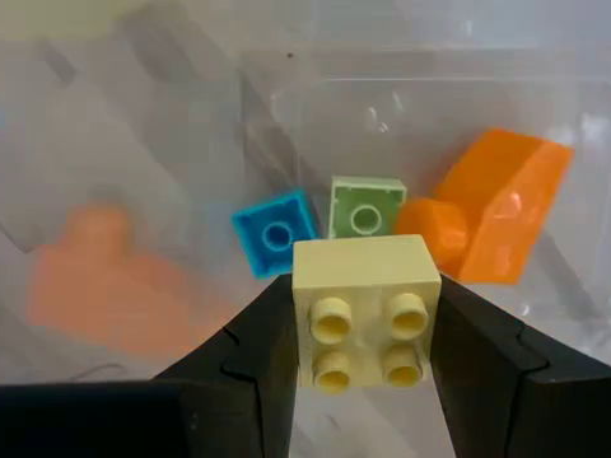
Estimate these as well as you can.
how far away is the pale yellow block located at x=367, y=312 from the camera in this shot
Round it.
0.09 m
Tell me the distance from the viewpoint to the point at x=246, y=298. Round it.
0.22 m
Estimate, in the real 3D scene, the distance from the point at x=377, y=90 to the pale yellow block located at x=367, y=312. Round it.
0.13 m
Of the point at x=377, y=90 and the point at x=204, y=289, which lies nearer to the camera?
the point at x=377, y=90
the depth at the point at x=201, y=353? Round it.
0.07 m
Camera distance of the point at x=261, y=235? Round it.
0.18 m
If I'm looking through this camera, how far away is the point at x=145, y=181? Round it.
0.21 m
